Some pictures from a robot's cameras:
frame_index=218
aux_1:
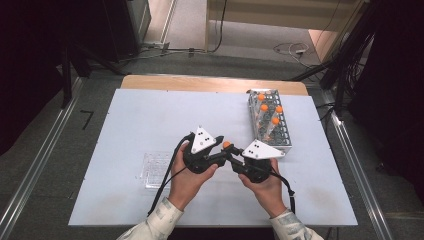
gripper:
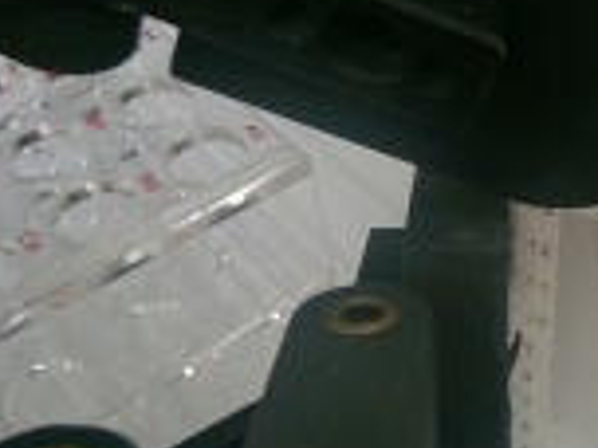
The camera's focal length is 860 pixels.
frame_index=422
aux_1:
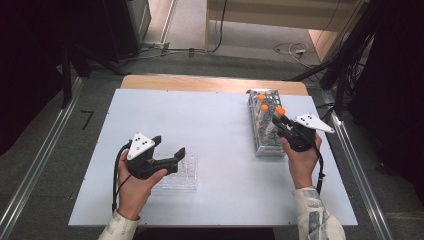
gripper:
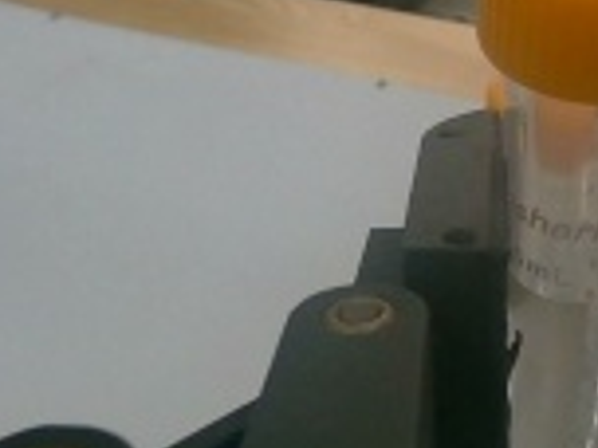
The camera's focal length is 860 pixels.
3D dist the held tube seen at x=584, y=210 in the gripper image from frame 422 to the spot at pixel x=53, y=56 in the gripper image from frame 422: 0.427 m
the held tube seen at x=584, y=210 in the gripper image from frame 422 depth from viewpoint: 0.075 m
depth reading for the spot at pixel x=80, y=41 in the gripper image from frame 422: 0.477 m
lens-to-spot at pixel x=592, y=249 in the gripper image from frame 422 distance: 0.079 m
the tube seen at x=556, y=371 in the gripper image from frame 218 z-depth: 0.096 m
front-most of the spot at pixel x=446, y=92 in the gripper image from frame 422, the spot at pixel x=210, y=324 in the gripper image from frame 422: the spot at pixel x=210, y=324 in the gripper image from frame 422
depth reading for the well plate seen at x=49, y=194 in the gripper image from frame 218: 0.188 m
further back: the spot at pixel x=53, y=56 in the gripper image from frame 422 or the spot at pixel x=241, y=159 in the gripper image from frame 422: the spot at pixel x=53, y=56 in the gripper image from frame 422
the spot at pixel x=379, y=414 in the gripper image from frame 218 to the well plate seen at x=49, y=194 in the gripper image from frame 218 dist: 0.139 m
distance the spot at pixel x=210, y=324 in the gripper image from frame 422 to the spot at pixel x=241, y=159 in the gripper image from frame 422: 0.093 m
